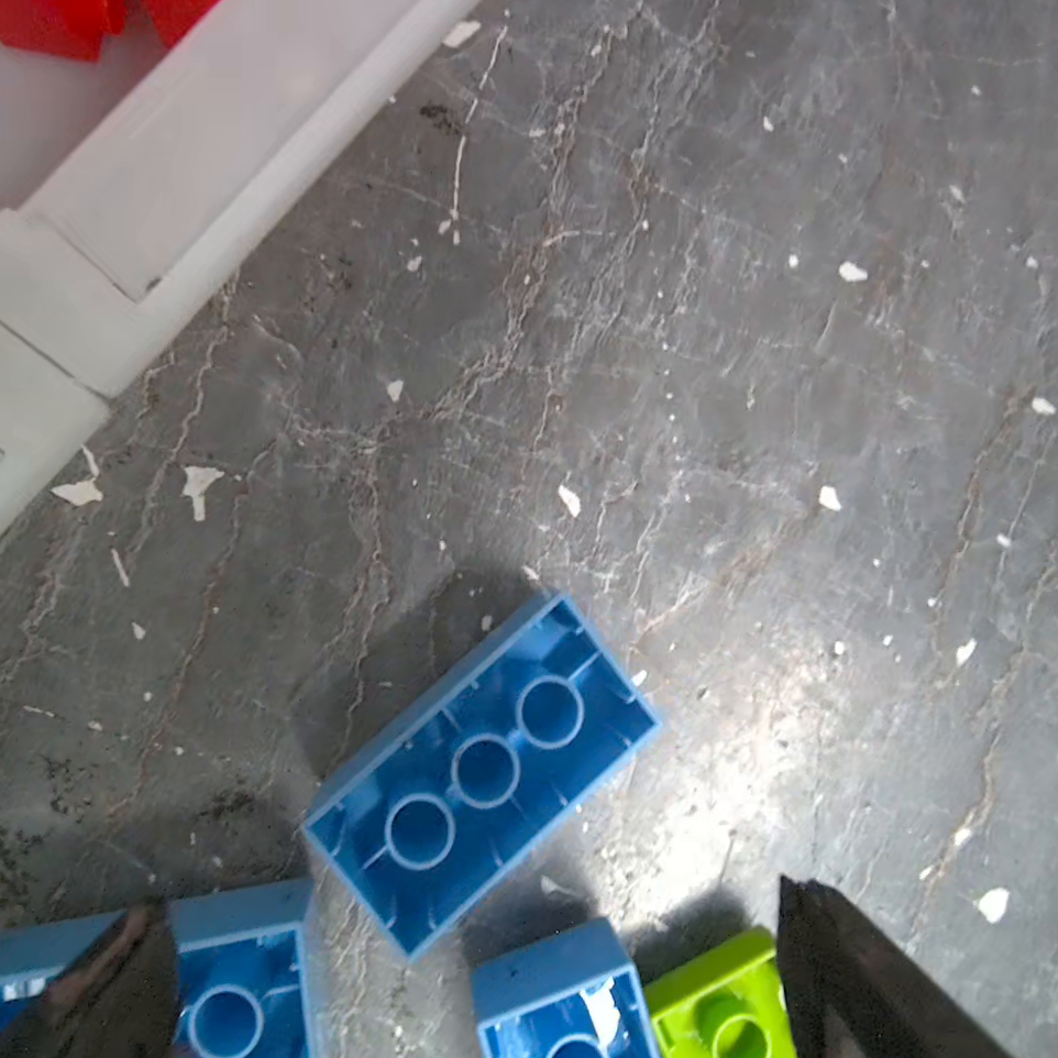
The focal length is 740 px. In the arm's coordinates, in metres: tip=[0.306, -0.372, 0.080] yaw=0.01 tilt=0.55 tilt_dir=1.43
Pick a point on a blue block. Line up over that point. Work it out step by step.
Blue block: pixel (455, 792)
Spot straight below the gripper: (459, 823)
Error right in the picture ~ 0.000 m
Error up in the picture ~ 0.005 m
Picture right, in the arm's axes = (cos(yaw), sin(yaw)) = (cos(0.01), sin(0.01)) = (1.000, 0.010)
Picture up, in the arm's axes = (-sin(yaw), cos(yaw)) = (-0.010, 1.000)
Move = error right * picture right + error up * picture up = 0.000 * (1.000, 0.010) + 0.005 * (-0.010, 1.000) = (0.000, 0.005) m
Goal = tip + move = (0.306, -0.372) + (0.000, 0.005) = (0.306, -0.367) m
Distance to move = sqrt(0.000**2 + 0.005**2) = 0.005 m
Lined up already (within 0.02 m)? 0.005 < 0.02, so yes
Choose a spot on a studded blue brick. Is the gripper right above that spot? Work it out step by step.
Studded blue brick: pixel (250, 989)
Spot straight below the gripper: (459, 823)
Error right in the picture ~ -0.039 m
Error up in the picture ~ -0.028 m
Picture right, in the arm's axes = (cos(yaw), sin(yaw)) = (cos(0.01), sin(0.01)) = (1.000, 0.010)
Picture up, in the arm's axes = (-sin(yaw), cos(yaw)) = (-0.010, 1.000)
Move = error right * picture right + error up * picture up = -0.039 * (1.000, 0.010) + (-0.028) * (-0.010, 1.000) = (-0.039, -0.028) m
Goal = tip + move = (0.306, -0.372) + (-0.039, -0.028) = (0.267, -0.400) m
Distance to move = sqrt((-0.039)**2 + (-0.028)**2) = 0.048 m
Lined up (within 0.02 m)? 0.048 >= 0.02, so no
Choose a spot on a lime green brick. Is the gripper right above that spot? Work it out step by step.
Lime green brick: pixel (719, 1016)
Spot straight below the gripper: (459, 823)
Error right in the picture ~ 0.056 m
Error up in the picture ~ -0.044 m
Picture right, in the arm's axes = (cos(yaw), sin(yaw)) = (cos(0.01), sin(0.01)) = (1.000, 0.010)
Picture up, in the arm's axes = (-sin(yaw), cos(yaw)) = (-0.010, 1.000)
Move = error right * picture right + error up * picture up = 0.056 * (1.000, 0.010) + (-0.044) * (-0.010, 1.000) = (0.056, -0.043) m
Goal = tip + move = (0.306, -0.372) + (0.056, -0.043) = (0.362, -0.415) m
Distance to move = sqrt(0.056**2 + (-0.043)**2) = 0.071 m
Lined up (within 0.02 m)? 0.071 >= 0.02, so no
